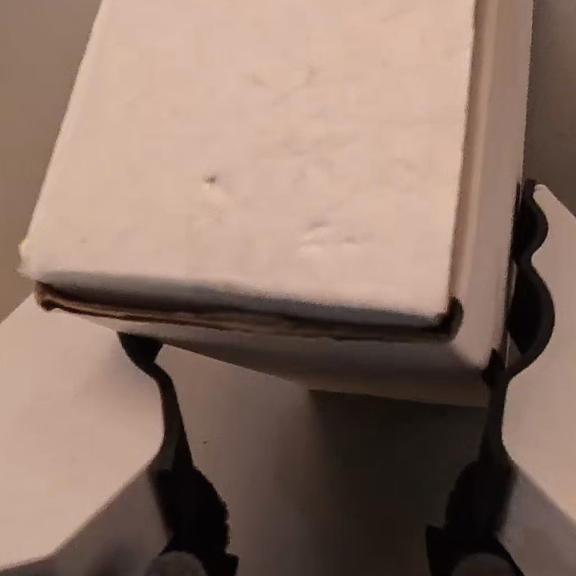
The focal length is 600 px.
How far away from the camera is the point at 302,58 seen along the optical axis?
0.065 m

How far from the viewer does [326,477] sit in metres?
0.162

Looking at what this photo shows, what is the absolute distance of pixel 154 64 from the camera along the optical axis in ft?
0.233

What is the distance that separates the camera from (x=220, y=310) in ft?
0.219

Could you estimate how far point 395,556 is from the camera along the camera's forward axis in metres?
0.151
